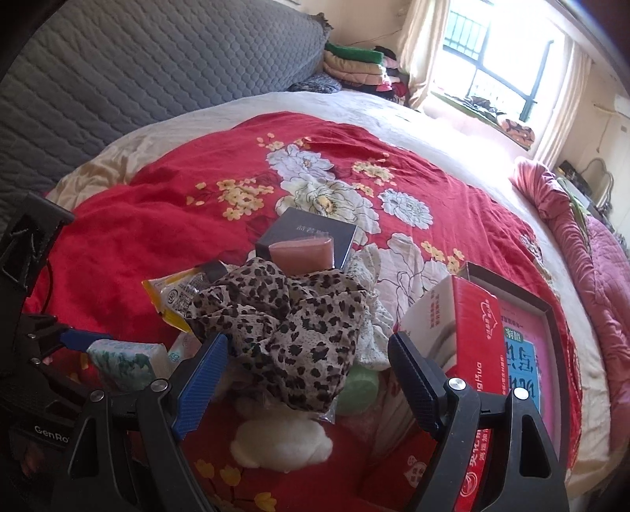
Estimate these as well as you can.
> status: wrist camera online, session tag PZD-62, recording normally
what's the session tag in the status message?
PZD-62
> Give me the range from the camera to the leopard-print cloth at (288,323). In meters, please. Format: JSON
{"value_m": 0.125}
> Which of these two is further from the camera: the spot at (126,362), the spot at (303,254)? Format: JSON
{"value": "spot at (303,254)"}
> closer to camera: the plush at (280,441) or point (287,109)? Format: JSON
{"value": "plush at (280,441)"}
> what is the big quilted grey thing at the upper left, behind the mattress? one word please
headboard
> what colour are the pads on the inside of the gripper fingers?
the pads are blue.
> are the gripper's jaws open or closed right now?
they're open
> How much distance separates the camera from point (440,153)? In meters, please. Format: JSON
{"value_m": 0.719}
